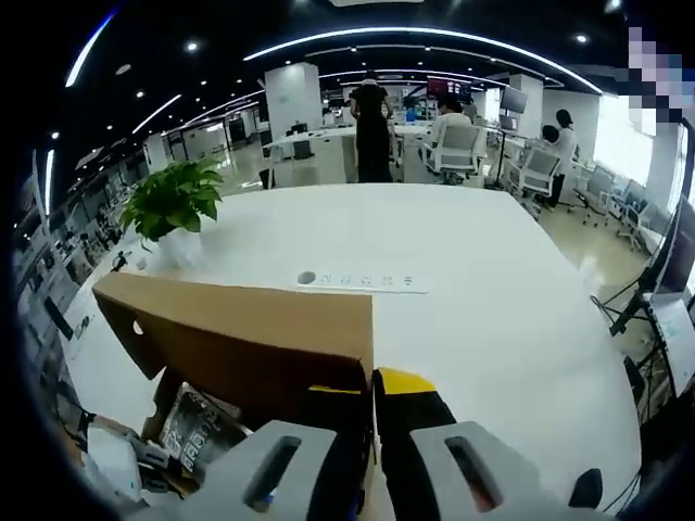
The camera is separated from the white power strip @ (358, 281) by 1.5 feet.
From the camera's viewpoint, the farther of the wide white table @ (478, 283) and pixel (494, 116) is pixel (494, 116).
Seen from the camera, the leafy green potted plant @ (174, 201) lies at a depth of 1.4 feet.
